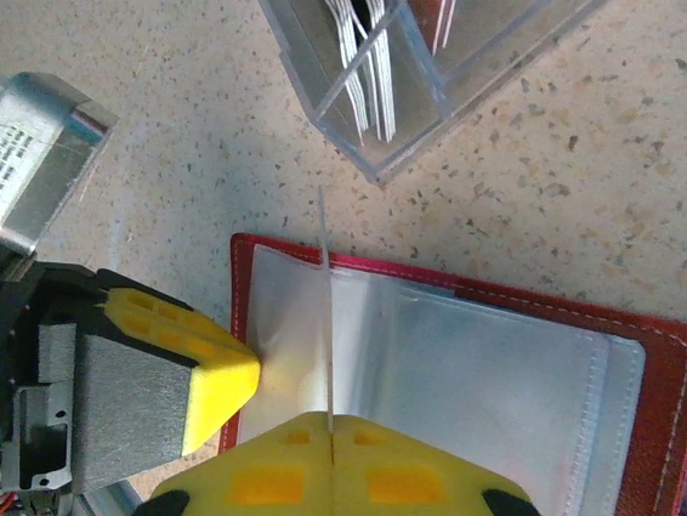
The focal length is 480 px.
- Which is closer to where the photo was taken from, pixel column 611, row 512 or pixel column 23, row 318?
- Comparing pixel column 611, row 512 with pixel column 23, row 318, the nearer to the camera is pixel column 611, row 512.
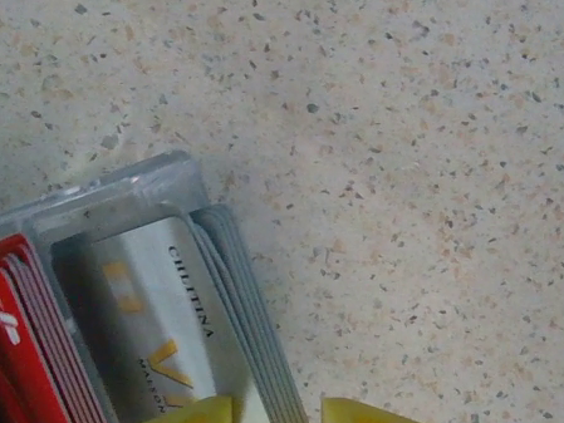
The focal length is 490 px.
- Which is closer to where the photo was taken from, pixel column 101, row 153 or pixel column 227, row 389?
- Comparing pixel column 101, row 153 with pixel column 227, row 389, the nearer to the camera is pixel column 227, row 389.
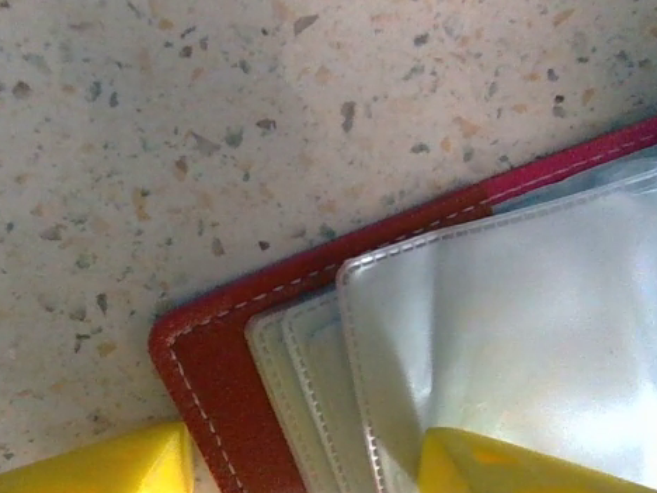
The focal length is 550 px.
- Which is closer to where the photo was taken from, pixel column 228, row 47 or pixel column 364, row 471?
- Comparing pixel column 228, row 47 with pixel column 364, row 471, the nearer to the camera is pixel column 228, row 47.
